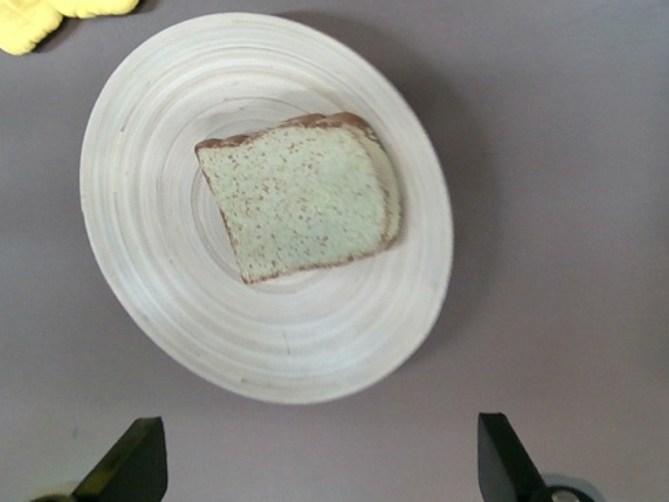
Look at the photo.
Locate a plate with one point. (141,229)
